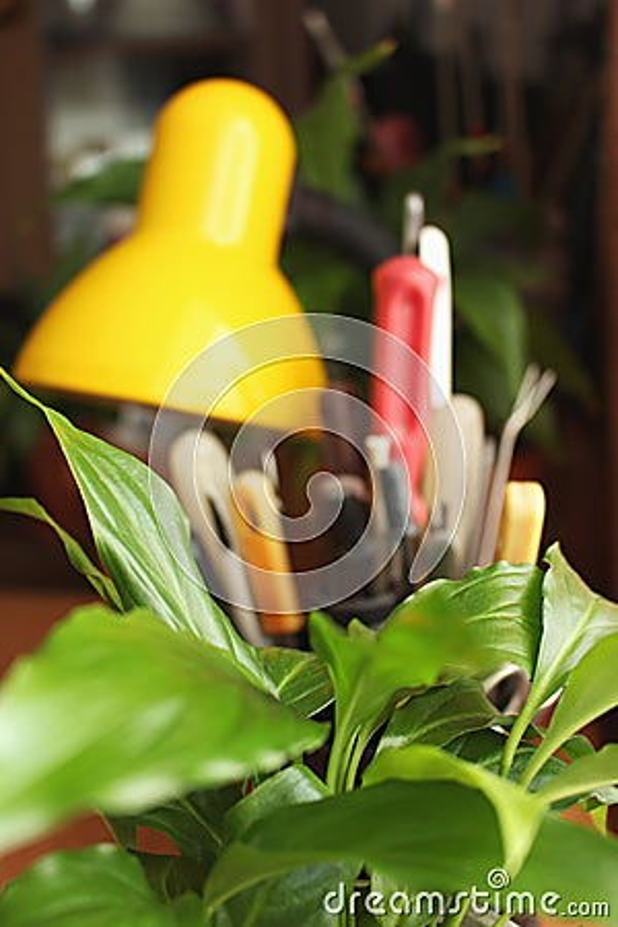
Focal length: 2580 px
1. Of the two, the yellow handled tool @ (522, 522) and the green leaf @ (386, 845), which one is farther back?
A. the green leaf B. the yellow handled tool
B
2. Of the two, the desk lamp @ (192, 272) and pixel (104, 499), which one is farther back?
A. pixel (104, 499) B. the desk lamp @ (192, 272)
B
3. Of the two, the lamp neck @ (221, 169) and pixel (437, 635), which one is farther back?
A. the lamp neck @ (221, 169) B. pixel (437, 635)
A
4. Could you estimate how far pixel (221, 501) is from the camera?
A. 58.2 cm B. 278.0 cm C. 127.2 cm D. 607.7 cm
C
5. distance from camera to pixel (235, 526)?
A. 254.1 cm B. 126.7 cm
B
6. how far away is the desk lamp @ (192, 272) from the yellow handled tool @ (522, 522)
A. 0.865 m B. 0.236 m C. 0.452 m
B
